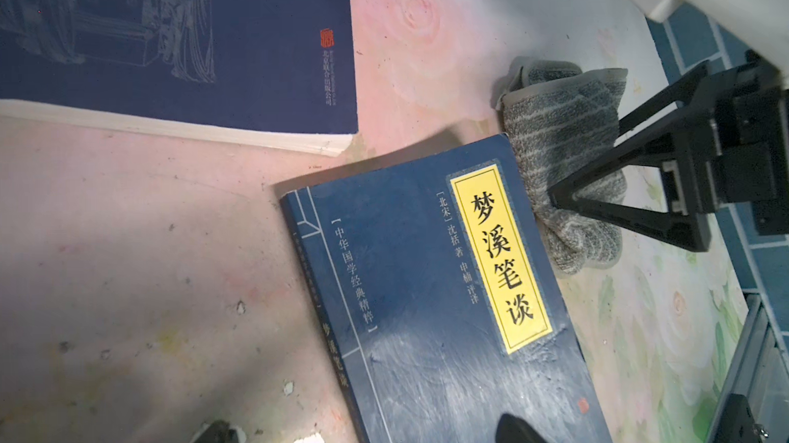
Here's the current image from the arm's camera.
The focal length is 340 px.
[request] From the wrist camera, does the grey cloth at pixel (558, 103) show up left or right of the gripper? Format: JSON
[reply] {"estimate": "right"}
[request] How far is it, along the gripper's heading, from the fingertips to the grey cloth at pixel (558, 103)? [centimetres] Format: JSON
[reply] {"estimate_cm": 16.3}
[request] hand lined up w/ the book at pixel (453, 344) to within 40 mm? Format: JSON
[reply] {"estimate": false}
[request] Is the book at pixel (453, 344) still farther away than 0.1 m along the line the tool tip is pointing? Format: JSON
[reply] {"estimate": false}
